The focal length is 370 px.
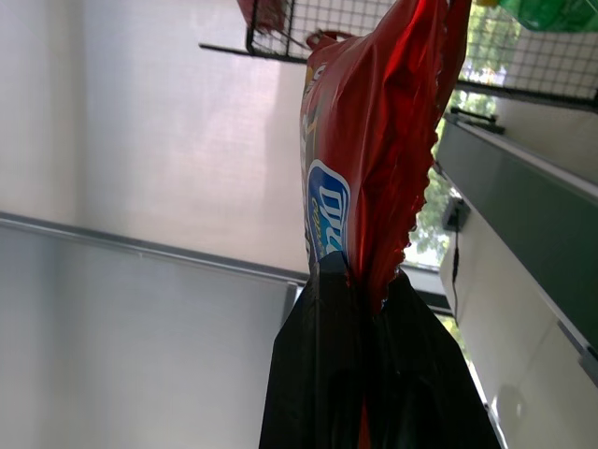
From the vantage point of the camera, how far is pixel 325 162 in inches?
3.66

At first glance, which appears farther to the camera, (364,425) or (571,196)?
(571,196)

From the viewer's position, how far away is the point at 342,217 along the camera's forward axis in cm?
8.4

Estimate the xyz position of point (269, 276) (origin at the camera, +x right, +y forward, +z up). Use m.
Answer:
(-0.081, 0.989, -0.133)

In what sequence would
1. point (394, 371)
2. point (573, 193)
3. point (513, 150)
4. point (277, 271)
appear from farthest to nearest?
point (277, 271) → point (513, 150) → point (573, 193) → point (394, 371)

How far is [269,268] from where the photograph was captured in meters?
1.02

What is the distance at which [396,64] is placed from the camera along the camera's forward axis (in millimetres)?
62

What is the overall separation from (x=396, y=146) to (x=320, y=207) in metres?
0.04

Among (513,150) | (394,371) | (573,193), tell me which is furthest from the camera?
(513,150)

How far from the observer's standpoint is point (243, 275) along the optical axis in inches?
38.18

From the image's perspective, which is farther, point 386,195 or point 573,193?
point 573,193

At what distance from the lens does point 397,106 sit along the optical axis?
6.3 centimetres

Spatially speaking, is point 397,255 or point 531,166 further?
point 531,166

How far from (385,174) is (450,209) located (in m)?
0.70

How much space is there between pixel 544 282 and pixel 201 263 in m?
0.85

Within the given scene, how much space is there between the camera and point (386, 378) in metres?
0.06

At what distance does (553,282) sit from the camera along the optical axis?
0.810 ft

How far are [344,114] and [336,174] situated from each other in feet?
0.04

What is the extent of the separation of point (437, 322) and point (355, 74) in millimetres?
51

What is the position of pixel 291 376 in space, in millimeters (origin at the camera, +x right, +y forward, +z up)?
(-1, 62, -25)

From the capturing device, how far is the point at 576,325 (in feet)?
0.72

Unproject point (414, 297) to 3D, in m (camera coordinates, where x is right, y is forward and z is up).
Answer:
(0.022, 0.072, -0.014)

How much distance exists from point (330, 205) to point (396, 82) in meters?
0.04
